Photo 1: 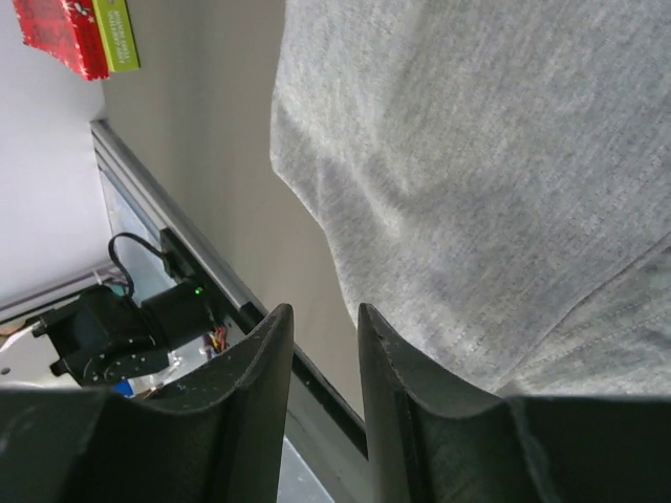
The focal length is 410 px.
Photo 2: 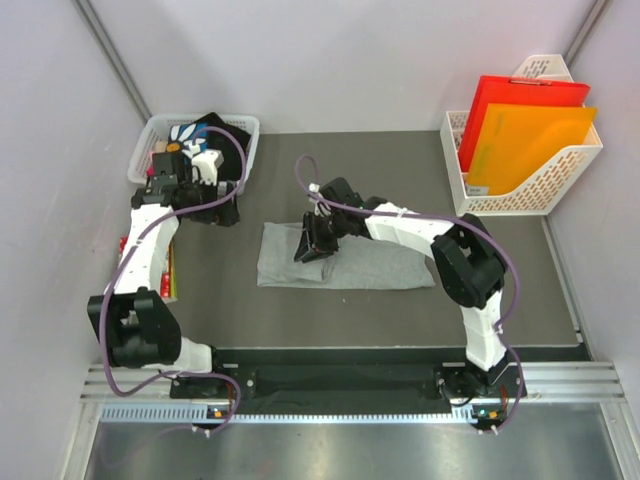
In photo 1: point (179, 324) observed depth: 421mm.
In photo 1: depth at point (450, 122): 144mm.
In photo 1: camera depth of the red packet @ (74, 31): 326mm.
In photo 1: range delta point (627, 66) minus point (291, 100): -93mm.
